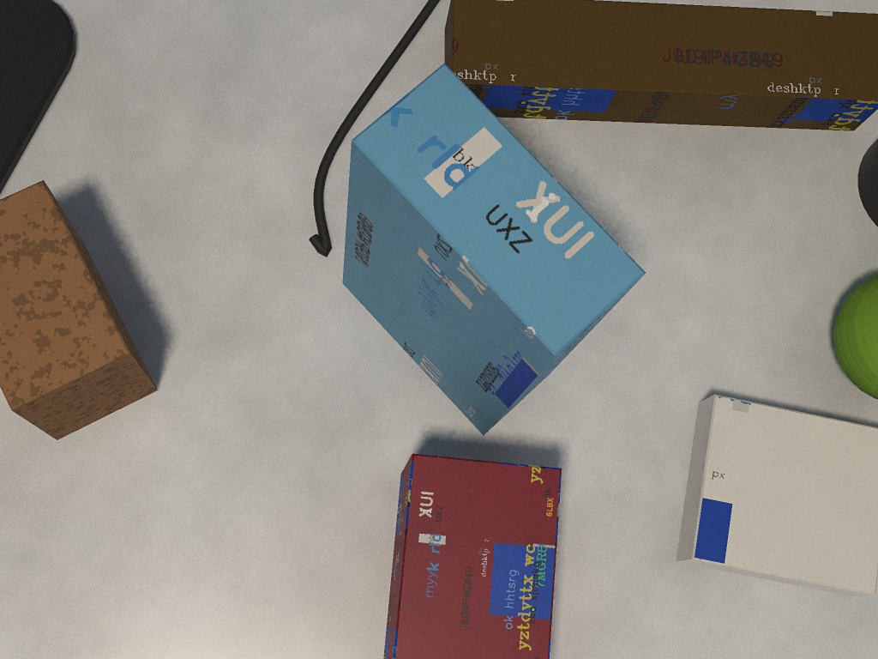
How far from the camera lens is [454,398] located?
55.5 centimetres

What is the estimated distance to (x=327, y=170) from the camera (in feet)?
1.898

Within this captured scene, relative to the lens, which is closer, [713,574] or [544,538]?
[544,538]

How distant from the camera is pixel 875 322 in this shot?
0.540 m

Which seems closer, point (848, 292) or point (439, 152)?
point (439, 152)

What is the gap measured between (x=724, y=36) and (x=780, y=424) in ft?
0.581

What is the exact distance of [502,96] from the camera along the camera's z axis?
0.571 m

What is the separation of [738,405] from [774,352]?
0.048 m

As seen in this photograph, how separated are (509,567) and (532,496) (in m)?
0.028

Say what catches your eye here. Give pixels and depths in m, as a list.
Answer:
- box (59,323): 0.472 m

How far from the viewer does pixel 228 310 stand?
56.4 cm

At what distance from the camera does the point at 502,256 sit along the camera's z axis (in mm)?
393

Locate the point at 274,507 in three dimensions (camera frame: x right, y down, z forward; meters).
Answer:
(-0.071, 0.077, 0.547)

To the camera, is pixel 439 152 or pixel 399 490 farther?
pixel 399 490

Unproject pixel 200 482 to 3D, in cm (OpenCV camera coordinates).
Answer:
(-10.3, 6.6, 54.6)

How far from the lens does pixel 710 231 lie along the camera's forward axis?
0.593m

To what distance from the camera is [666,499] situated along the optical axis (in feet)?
1.848

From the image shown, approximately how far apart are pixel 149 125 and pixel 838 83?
0.315 meters
